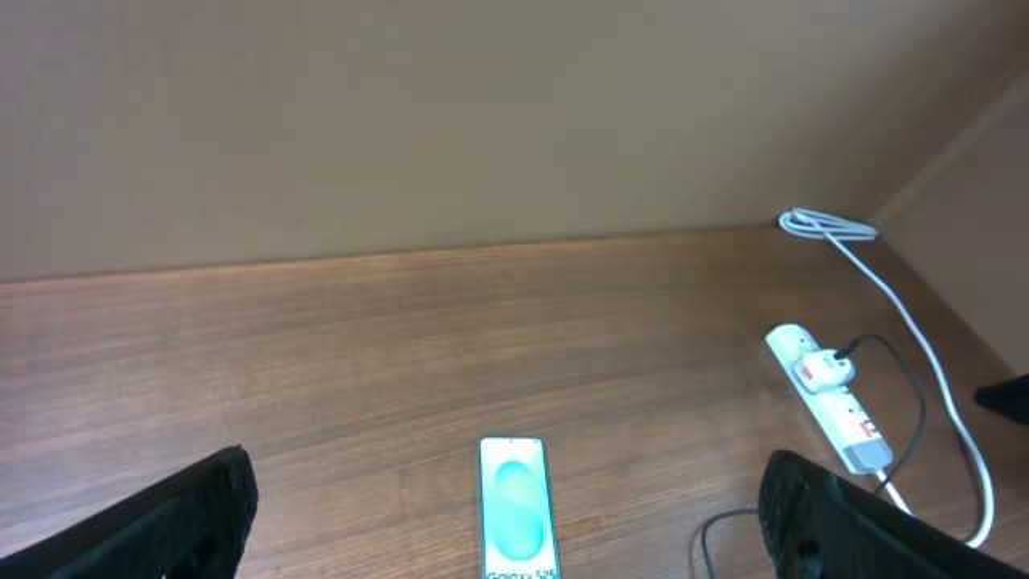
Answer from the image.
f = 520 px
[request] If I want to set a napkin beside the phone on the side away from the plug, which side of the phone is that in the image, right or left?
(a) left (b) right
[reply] a
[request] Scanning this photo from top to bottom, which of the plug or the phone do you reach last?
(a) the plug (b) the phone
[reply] b
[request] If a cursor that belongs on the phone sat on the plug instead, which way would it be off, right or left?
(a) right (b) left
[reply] a
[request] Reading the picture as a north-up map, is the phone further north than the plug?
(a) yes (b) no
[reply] b
